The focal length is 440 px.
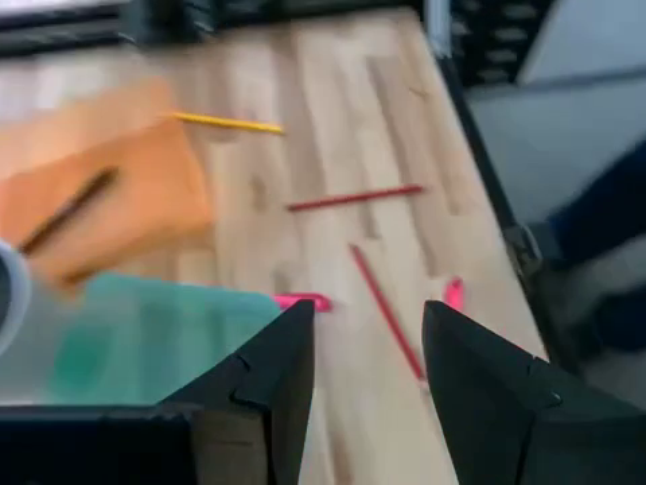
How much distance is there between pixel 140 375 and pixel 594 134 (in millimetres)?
1680

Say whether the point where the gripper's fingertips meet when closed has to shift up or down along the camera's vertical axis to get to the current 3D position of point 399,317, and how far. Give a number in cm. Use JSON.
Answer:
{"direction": "down", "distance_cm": 5.7}

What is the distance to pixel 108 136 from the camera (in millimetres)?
556

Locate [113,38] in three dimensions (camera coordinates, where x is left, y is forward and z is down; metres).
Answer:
(0.294, 0.620, -0.287)

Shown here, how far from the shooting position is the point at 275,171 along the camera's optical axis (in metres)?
0.53

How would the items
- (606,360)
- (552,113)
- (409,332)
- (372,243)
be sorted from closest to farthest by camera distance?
(409,332), (372,243), (606,360), (552,113)

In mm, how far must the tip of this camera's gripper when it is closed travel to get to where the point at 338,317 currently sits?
344

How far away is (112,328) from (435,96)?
47.3 centimetres

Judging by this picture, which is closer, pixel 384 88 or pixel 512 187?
pixel 384 88

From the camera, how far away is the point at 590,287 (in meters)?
1.29

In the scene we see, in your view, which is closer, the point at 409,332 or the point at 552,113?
the point at 409,332

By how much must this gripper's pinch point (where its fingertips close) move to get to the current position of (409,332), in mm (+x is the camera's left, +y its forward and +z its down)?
(-75, 330, 71)

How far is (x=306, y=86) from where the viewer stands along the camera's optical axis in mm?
581

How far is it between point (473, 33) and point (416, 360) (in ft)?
1.77

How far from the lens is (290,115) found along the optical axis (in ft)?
1.84

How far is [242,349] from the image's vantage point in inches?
3.08

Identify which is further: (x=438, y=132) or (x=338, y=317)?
(x=438, y=132)

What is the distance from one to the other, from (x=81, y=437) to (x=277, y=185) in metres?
0.49

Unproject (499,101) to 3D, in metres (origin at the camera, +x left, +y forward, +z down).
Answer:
(-0.662, 1.607, -0.526)

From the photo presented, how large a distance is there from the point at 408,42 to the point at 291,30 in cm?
16.8

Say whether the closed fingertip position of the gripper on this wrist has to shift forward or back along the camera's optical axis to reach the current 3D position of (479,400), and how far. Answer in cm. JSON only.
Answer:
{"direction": "back", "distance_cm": 3.3}

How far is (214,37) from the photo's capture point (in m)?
0.63

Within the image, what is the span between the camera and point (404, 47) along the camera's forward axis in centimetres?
60.7

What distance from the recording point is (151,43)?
0.61 meters

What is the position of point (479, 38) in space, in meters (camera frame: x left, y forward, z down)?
(-0.254, 0.697, -0.331)

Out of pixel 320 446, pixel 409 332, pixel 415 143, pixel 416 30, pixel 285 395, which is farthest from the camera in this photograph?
pixel 416 30

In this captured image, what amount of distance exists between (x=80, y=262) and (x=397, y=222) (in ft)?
1.16
